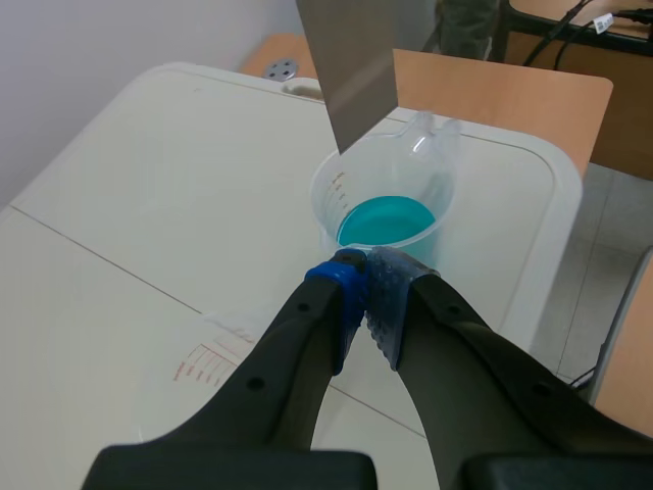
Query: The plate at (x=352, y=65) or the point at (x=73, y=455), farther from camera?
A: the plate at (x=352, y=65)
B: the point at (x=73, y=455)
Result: B: the point at (x=73, y=455)
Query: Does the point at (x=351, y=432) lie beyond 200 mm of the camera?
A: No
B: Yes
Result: B: Yes
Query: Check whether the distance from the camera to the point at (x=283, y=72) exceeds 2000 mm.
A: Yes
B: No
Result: B: No
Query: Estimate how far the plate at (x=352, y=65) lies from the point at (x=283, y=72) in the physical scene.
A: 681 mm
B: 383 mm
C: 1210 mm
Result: A: 681 mm
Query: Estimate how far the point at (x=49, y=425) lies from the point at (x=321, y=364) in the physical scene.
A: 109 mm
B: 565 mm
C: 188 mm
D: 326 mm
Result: D: 326 mm
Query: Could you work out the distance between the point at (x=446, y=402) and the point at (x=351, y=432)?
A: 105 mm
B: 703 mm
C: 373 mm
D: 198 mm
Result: D: 198 mm
